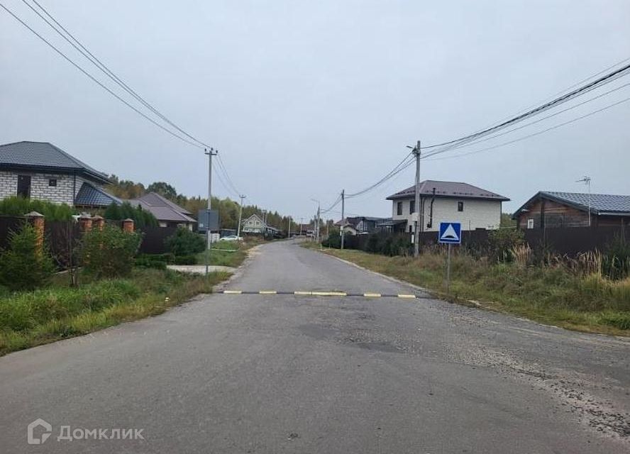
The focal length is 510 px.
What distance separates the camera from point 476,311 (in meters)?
13.2

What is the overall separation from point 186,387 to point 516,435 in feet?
11.6

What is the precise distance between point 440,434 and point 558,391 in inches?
92.0

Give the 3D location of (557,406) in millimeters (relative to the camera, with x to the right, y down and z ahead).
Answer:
(2636, 1951, 5484)

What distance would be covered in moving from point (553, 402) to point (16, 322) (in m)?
8.91

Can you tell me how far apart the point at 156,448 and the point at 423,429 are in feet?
7.73

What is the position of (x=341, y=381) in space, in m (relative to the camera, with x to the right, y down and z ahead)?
(0.32, 1.88, 6.17)

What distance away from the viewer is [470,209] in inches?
2050

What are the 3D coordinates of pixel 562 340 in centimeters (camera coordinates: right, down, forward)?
(462, 213, 945)

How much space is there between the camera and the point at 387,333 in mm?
9555

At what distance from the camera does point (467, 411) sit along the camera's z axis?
17.1 ft

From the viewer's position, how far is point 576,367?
737 cm

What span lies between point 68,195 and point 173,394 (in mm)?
33571

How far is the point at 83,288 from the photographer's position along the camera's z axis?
13.5 metres

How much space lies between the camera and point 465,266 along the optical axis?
21234mm

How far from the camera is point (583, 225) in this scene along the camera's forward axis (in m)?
31.6

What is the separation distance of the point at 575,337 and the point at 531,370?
3510 millimetres

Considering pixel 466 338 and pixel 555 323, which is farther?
pixel 555 323

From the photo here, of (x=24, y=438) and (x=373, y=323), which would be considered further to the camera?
(x=373, y=323)

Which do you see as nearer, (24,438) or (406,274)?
(24,438)

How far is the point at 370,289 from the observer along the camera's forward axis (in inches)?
698

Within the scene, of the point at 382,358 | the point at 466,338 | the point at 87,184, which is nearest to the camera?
the point at 382,358

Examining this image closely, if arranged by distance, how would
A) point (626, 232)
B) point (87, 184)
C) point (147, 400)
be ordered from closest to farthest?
point (147, 400) → point (626, 232) → point (87, 184)
